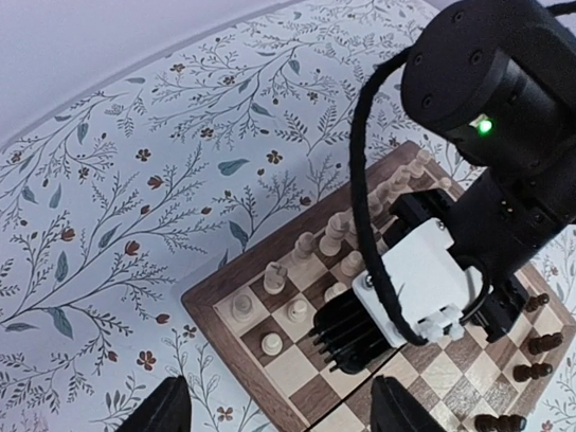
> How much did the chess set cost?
The photo doesn't show what the chess set cost, so I can't tell.
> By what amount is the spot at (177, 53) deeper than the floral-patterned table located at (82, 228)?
12.7 centimetres
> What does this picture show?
A black and white robotic gripper reaches over a wooden chessboard with light and dark pieces, set on a surface with a floral pattern.
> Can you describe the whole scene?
A chessboard with light and dark squares sits at an angle on a pale surface decorated with leaves, branches and small flowers. Light-coloured pieces stand toward the far left side of the board, and dark brown ones are on the right. A black robotic arm with a white part and a small green light comes in from the upper right, and two dark gripper tips show at the bottom edge.
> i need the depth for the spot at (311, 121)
40.6 centimetres
